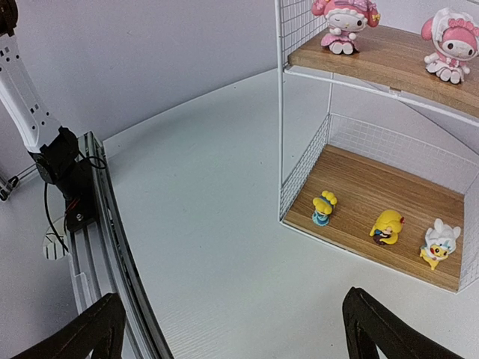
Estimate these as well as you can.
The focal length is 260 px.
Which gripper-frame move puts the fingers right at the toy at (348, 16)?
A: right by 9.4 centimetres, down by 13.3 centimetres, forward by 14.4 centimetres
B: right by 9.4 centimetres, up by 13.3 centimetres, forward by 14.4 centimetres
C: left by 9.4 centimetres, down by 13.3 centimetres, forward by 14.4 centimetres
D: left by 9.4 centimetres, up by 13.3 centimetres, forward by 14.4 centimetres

B: right by 9.4 centimetres, up by 13.3 centimetres, forward by 14.4 centimetres

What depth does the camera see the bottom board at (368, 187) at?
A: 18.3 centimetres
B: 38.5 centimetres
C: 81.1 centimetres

B: 38.5 centimetres

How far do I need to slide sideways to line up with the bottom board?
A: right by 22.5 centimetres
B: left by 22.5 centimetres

A: right by 22.5 centimetres

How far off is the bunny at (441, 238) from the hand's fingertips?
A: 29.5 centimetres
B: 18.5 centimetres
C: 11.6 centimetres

A: 29.5 centimetres

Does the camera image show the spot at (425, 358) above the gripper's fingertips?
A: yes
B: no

B: no

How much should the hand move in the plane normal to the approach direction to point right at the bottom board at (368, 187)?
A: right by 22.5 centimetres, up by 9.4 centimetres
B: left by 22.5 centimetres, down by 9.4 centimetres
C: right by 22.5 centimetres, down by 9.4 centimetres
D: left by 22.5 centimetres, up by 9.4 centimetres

C: right by 22.5 centimetres, down by 9.4 centimetres

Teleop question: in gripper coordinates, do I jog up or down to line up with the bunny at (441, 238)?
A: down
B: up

A: down

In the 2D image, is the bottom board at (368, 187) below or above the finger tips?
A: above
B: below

A: above

